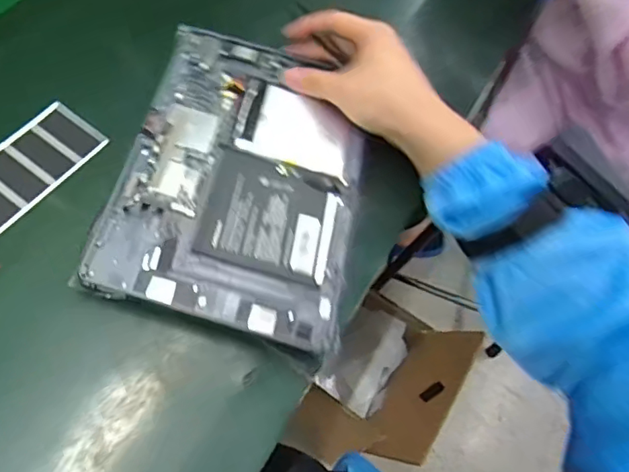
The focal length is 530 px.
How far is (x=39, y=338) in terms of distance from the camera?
316mm

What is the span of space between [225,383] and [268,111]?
21.7cm

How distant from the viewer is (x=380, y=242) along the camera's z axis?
41.0 centimetres

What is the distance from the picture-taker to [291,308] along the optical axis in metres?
0.348

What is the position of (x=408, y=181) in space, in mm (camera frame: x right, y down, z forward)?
(71, -44, 438)

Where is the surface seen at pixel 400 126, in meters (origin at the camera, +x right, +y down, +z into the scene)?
(0.063, -0.085, 0.426)

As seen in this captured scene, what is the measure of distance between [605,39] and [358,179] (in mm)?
353

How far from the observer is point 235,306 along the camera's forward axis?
33.7 centimetres

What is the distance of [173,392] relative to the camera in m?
0.330

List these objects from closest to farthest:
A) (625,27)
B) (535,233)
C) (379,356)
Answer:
(535,233) → (625,27) → (379,356)

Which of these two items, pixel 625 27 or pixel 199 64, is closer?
pixel 199 64

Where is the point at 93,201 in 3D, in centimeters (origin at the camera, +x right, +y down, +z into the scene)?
(-15.8, -2.5, 35.7)

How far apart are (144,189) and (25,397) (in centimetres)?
15.6

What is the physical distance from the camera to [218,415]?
32.6 cm

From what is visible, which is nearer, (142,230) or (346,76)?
(142,230)

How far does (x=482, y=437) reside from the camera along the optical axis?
114.3 cm

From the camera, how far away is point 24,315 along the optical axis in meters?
0.315

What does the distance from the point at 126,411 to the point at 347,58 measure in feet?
1.027

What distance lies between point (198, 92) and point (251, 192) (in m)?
0.102

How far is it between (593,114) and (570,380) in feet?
1.405

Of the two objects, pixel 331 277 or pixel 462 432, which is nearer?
pixel 331 277

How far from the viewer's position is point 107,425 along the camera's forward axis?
12.30 inches

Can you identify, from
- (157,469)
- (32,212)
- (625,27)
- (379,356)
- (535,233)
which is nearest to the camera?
(157,469)
